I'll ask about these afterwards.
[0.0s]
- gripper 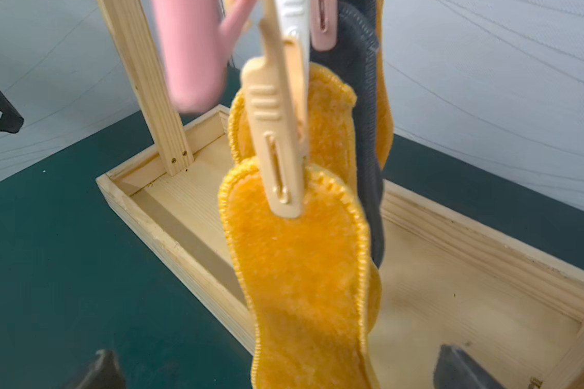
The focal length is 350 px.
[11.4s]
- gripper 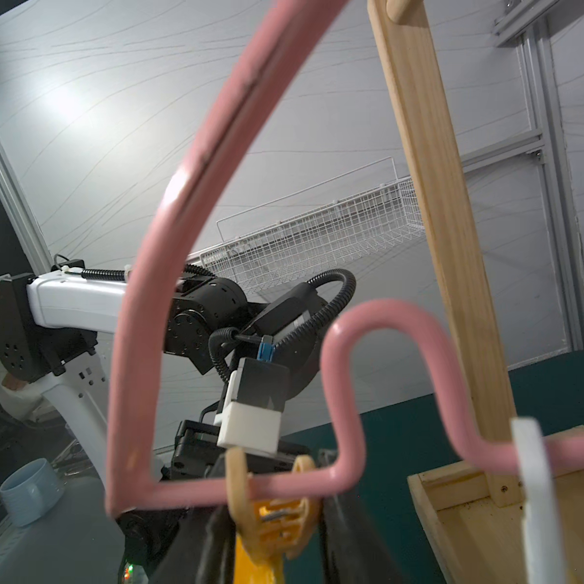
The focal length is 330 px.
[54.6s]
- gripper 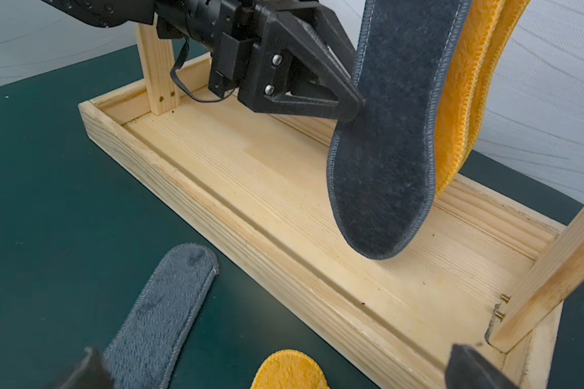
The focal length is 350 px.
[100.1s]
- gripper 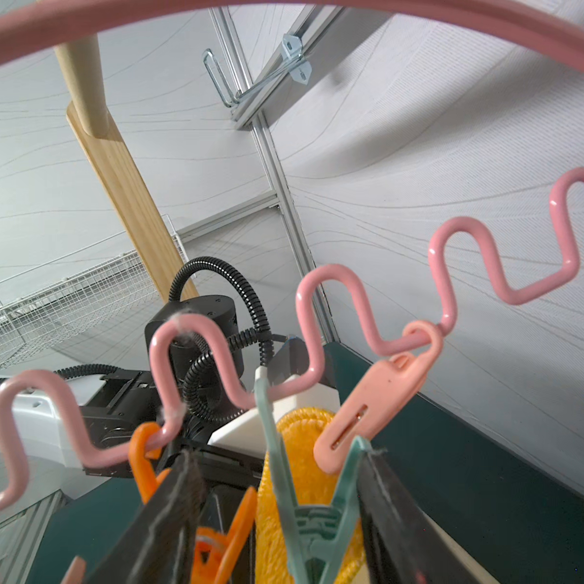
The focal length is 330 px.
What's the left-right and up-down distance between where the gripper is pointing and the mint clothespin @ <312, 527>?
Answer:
right 1.2 centimeters; down 2.1 centimeters
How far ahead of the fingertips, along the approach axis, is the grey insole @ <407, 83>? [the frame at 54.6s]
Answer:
14.6 centimeters
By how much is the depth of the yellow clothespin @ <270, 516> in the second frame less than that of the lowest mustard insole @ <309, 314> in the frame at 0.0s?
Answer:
5.3 centimeters
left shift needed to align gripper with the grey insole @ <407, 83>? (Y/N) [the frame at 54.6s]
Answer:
N
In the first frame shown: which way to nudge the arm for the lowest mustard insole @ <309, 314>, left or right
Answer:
right
